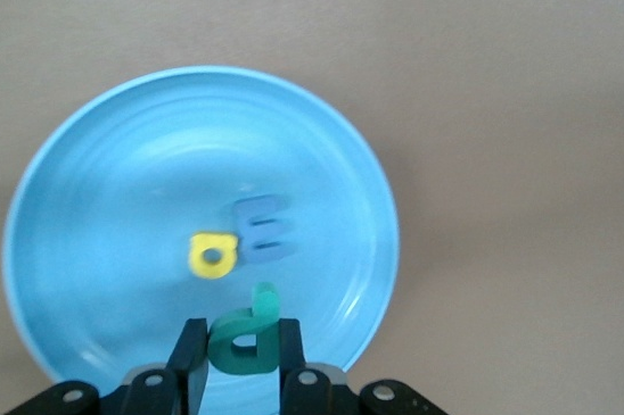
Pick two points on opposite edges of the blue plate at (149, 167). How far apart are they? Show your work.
Real size: about 19.3 cm
Opposite edges: (4, 244), (395, 205)
Apparent size = sqrt((395 - 4)^2 + (244 - 205)^2) = 393 px
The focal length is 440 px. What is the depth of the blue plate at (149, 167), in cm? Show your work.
Depth = focal length * real size / apparent size = 440 * 19.3 / 393 = 21.6 cm
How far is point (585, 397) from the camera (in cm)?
31.2
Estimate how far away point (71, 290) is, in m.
0.225
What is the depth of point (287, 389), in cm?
11.4
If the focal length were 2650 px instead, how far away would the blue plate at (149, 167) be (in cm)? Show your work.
Depth = focal length * real size / apparent size = 2650 * 19.3 / 393 = 130.1 cm
